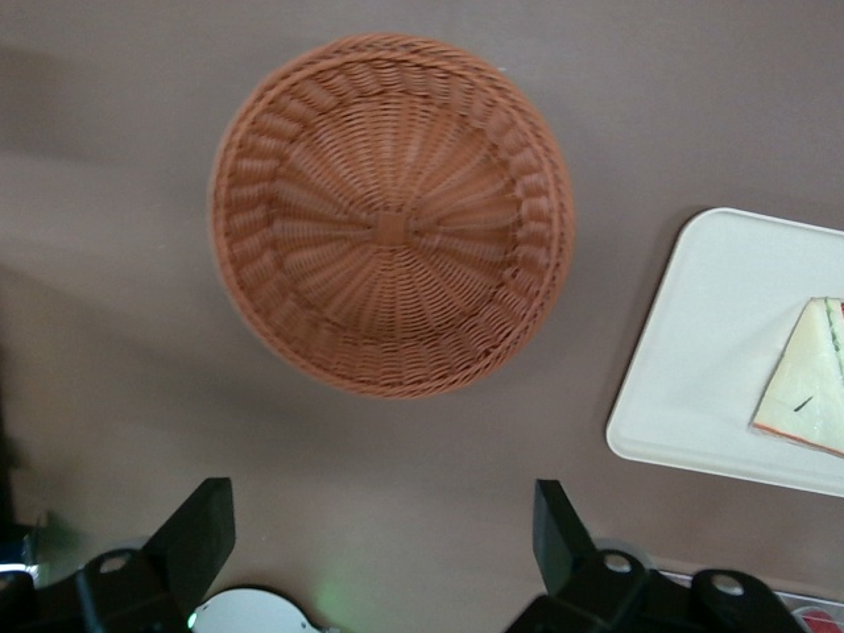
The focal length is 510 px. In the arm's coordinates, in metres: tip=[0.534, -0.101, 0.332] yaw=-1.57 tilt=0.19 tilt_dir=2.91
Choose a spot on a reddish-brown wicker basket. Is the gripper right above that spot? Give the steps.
Reddish-brown wicker basket: pixel (393, 218)
Going straight down, the gripper lands at: (424, 261)
Error right in the picture ≈ -0.027 m
Error up in the picture ≈ 0.039 m
Picture right, in the arm's axes = (cos(yaw), sin(yaw)) = (cos(-1.57), sin(-1.57)) = (0.001, -1.000)
Picture up, in the arm's axes = (-sin(yaw), cos(yaw)) = (1.000, 0.001)
Move = error right × picture right + error up × picture up = -0.027 × (0.001, -1.000) + 0.039 × (1.000, 0.001) = (0.039, 0.027) m
New position = tip + move = (0.534, -0.101) + (0.039, 0.027) = (0.573, -0.074) m
Length of the move = √(0.039² + 0.027²) = 0.047 m
Lined up (within 0.02 m)? 0.047 ≥ 0.02, so no
